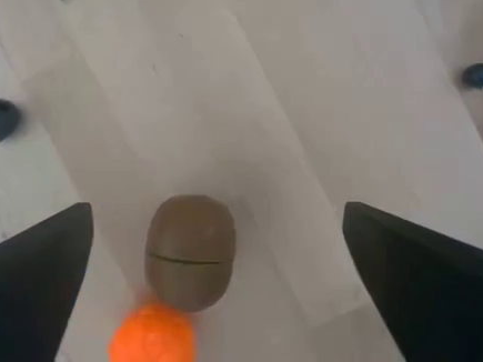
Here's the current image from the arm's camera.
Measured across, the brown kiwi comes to five centimetres.
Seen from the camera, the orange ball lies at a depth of twenty-one centimetres.
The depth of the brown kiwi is nineteen centimetres.
